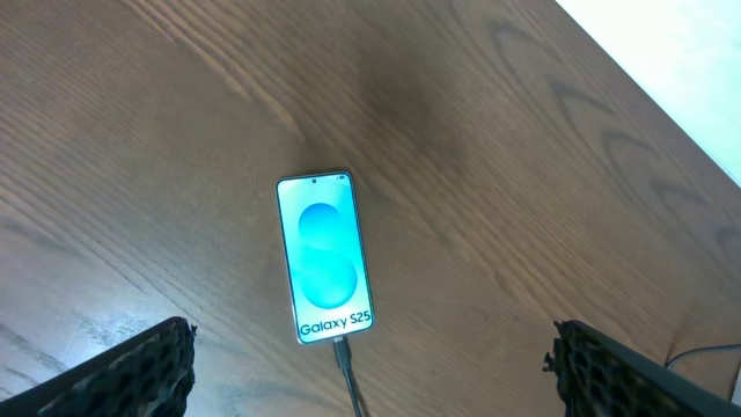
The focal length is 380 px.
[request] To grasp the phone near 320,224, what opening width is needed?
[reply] 0.068 m.
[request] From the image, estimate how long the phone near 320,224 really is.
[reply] 0.144 m.
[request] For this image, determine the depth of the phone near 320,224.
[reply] 0.337 m.
